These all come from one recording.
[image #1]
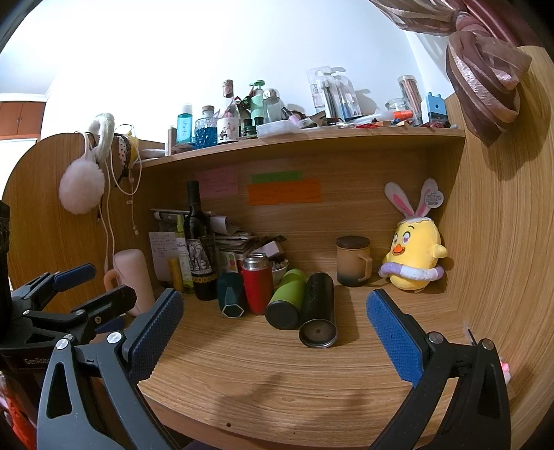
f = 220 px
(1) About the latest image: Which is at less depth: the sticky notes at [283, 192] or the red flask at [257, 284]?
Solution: red flask
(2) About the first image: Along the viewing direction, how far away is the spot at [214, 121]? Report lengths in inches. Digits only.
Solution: 17.6
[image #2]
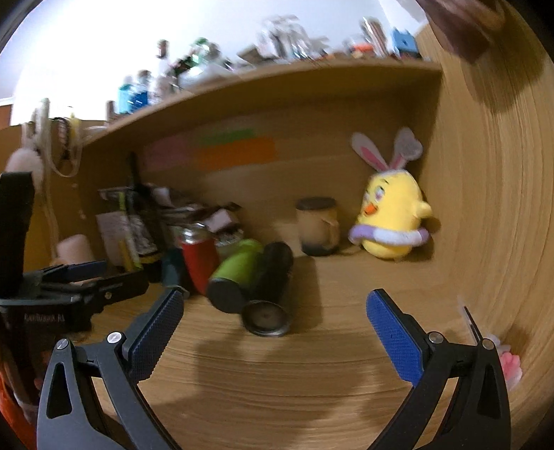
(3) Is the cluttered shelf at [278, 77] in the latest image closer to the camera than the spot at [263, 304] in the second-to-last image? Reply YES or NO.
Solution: YES
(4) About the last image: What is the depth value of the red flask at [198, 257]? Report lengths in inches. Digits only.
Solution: 13.8
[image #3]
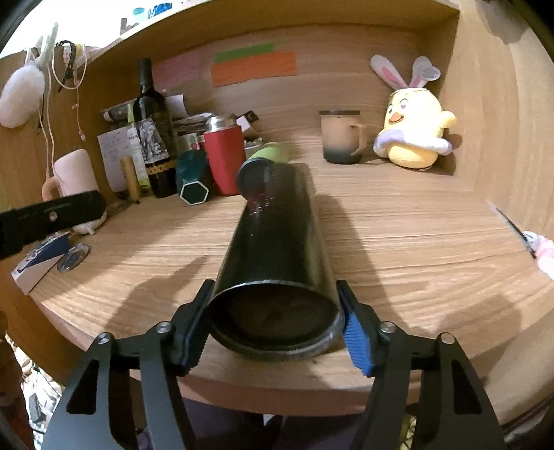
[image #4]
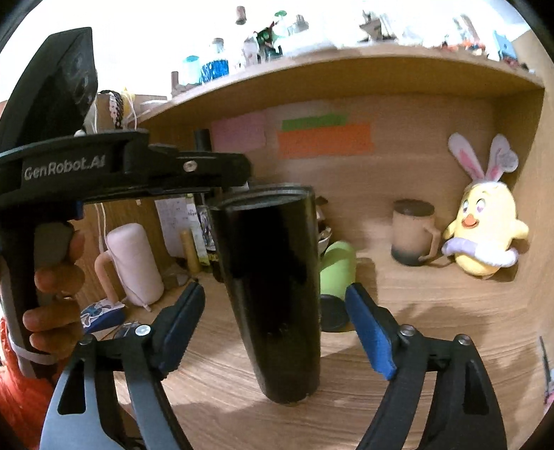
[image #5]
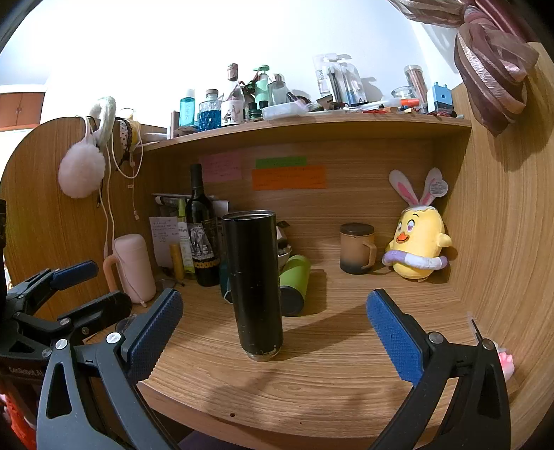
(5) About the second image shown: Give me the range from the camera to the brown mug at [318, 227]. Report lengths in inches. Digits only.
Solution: 17.5
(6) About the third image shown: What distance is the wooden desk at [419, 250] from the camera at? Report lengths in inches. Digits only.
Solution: 6.8
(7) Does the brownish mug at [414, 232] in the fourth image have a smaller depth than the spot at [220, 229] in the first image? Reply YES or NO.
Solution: YES
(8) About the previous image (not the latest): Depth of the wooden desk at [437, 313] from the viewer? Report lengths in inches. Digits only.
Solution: 9.6
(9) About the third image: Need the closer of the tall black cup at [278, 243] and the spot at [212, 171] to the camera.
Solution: tall black cup at [278, 243]
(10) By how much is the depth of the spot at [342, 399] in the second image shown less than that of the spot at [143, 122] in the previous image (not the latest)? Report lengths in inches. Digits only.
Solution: 7.4
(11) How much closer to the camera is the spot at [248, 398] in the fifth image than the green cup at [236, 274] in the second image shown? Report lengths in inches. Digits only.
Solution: 4.7
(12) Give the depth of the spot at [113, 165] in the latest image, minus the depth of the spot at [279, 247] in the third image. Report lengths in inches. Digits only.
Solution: 11.8
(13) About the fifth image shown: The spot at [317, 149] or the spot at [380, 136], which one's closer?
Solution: spot at [380, 136]
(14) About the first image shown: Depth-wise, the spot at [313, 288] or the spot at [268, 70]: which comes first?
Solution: spot at [313, 288]
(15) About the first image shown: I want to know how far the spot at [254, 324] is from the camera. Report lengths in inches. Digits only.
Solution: 16.1
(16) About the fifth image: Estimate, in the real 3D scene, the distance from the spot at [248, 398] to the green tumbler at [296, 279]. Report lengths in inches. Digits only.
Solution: 9.6
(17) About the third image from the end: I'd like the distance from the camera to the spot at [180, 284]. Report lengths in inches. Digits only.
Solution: 6.8
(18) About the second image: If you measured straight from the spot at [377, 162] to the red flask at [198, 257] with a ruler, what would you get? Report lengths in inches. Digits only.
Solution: 16.3
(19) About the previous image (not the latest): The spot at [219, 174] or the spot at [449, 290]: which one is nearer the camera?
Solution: spot at [219, 174]
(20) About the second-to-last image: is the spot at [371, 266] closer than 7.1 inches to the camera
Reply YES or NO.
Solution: NO
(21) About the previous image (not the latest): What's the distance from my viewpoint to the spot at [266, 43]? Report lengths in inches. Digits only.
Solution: 12.1
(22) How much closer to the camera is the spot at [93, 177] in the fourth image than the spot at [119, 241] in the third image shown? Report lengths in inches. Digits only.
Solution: 8.2
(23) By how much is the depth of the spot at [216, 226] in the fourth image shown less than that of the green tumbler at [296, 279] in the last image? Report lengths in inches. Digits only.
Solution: 11.7
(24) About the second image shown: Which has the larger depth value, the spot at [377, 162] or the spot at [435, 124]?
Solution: spot at [377, 162]
